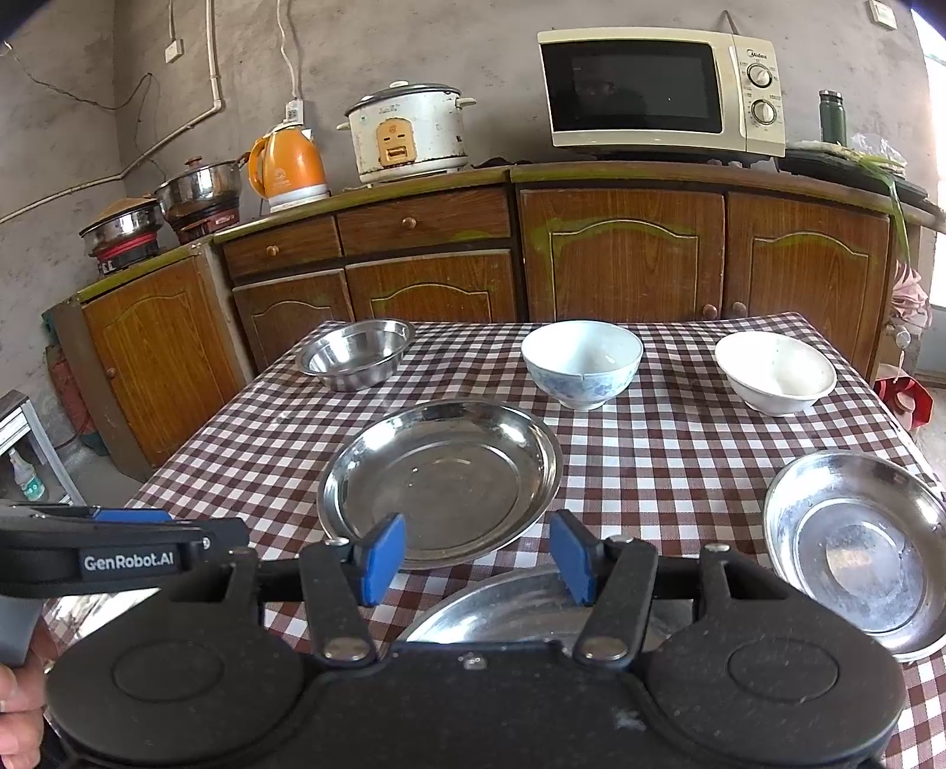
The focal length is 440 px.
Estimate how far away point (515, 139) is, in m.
1.05
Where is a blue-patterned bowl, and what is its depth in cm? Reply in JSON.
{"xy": [582, 361], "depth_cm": 49.6}
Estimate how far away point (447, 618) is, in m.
0.25
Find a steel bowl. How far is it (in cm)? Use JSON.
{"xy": [355, 352], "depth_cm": 61.4}
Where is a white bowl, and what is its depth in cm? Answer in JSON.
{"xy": [774, 370], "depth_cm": 44.3}
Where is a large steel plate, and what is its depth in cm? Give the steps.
Location: (441, 480)
Edges: (325, 529), (556, 439)
Span in the image = sqrt((556 - 325)^2 + (529 - 439)^2) = 248 px
Physical span: about 20.6 cm
Distance from the camera = focal length * physical span / span in the image = 440 * 20.6 / 248 = 36.5 cm
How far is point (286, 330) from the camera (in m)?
1.01
